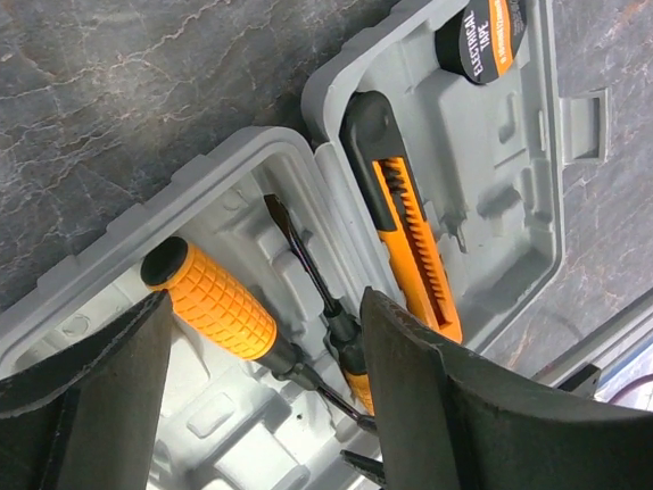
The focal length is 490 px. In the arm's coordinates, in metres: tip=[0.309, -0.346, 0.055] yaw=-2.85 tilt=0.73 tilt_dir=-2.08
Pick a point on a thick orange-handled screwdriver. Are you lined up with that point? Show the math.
Thick orange-handled screwdriver: at (221, 301)
Spot straight below the gripper: (230, 273)
Offset right in the picture ≈ -0.006 m
Offset up in the picture ≈ -0.007 m
Picture right, in the arm's axes = (cos(yaw), sin(yaw)) = (cos(-2.85), sin(-2.85)) = (-0.958, -0.287)
Picture up, in the arm's axes = (-sin(yaw), cos(yaw)) = (0.287, -0.958)
Move = offset right * picture right + offset up * picture up = -0.006 * (-0.958, -0.287) + (-0.007) * (0.287, -0.958) = (0.004, 0.008) m
Target = tip + move = (0.309, -0.346) + (0.004, 0.008) = (0.313, -0.338) m
Length of the move = sqrt(0.004^2 + 0.008^2) = 0.009 m
Lined up (within 0.02 m)? 0.009 < 0.02, so yes
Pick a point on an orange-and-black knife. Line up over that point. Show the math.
Orange-and-black knife: at (408, 227)
Spot straight below the gripper: (230, 273)
Offset right in the picture ≈ 0.088 m
Offset up in the picture ≈ -0.003 m
Picture right, in the arm's axes = (cos(yaw), sin(yaw)) = (cos(-2.85), sin(-2.85)) = (-0.958, -0.287)
Picture up, in the arm's axes = (-sin(yaw), cos(yaw)) = (0.287, -0.958)
Move = offset right * picture right + offset up * picture up = 0.088 * (-0.958, -0.287) + (-0.003) * (0.287, -0.958) = (-0.085, -0.022) m
Target = tip + move = (0.309, -0.346) + (-0.085, -0.022) = (0.224, -0.368) m
Length of the move = sqrt((-0.085)^2 + (-0.022)^2) = 0.088 m
Lined up already (within 0.02 m)? 0.088 >= 0.02, so no
